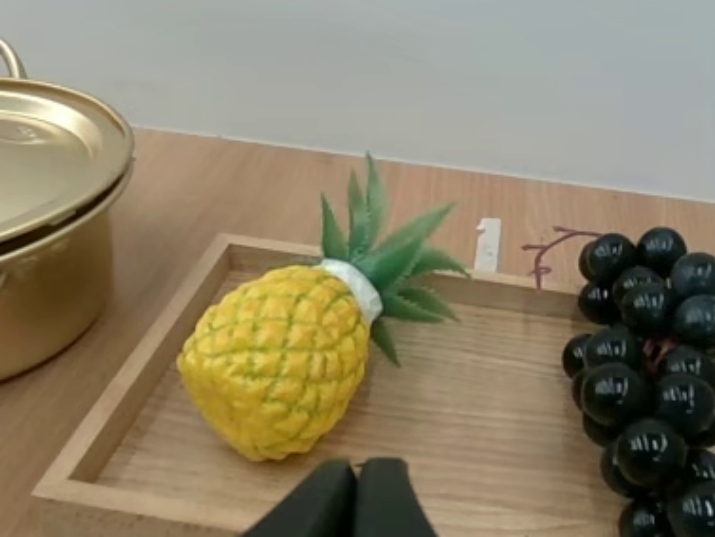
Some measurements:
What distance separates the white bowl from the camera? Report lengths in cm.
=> Not found
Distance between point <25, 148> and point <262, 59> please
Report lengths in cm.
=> 18.3
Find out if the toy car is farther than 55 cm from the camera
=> Toy car not found
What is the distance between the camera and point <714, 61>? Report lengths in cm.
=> 41.0
